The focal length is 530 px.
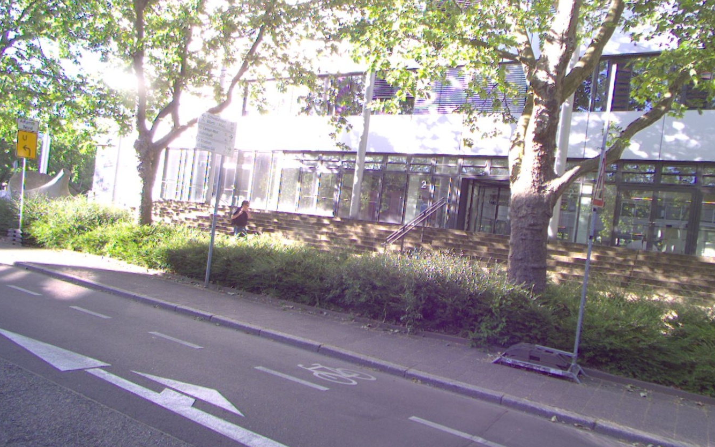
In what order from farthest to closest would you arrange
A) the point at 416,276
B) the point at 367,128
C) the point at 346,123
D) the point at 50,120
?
the point at 50,120 → the point at 367,128 → the point at 346,123 → the point at 416,276

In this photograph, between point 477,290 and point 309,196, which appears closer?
point 477,290

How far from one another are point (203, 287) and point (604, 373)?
26.4ft

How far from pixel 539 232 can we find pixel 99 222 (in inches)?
478

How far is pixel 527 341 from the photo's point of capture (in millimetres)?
7881

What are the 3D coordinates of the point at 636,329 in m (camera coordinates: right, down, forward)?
(4.00, 1.47, 7.47)

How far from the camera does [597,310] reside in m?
8.02

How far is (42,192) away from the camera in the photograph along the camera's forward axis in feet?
59.5

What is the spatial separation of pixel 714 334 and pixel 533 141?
3.75 m

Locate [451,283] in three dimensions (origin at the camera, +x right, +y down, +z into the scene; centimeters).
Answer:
(154, 95, 858)

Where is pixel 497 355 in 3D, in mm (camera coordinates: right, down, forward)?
(2117, 1914, 7916)

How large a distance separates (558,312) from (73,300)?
25.6 ft

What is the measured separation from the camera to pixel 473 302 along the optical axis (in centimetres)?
835

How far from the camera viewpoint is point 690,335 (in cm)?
774

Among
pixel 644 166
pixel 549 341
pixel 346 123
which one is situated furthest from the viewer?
pixel 644 166

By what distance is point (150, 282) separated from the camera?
11.4 meters

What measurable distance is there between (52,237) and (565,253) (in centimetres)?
1451

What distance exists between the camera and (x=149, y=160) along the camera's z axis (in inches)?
551

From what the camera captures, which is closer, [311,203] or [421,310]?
[421,310]

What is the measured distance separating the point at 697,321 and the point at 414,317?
13.9ft

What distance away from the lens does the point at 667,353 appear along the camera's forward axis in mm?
7190

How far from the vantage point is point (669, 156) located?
18.3m

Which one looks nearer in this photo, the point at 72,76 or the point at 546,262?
the point at 546,262
